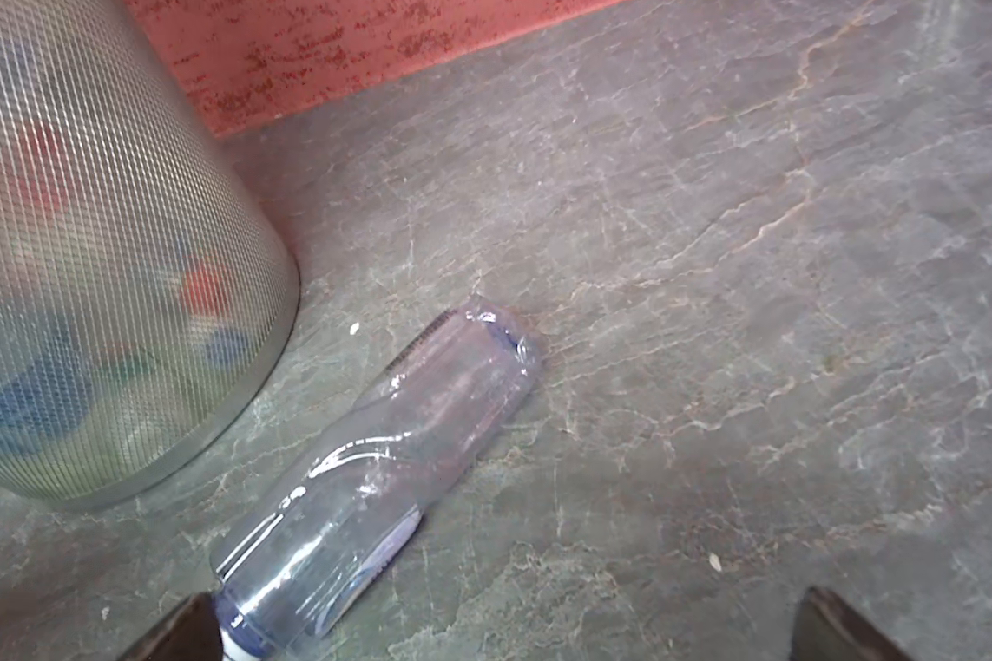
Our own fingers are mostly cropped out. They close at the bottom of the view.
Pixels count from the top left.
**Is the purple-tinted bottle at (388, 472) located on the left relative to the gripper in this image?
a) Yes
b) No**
a) Yes

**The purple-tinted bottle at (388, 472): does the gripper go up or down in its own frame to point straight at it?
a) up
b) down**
b) down

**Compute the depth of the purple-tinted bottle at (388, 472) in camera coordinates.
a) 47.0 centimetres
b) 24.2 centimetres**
b) 24.2 centimetres

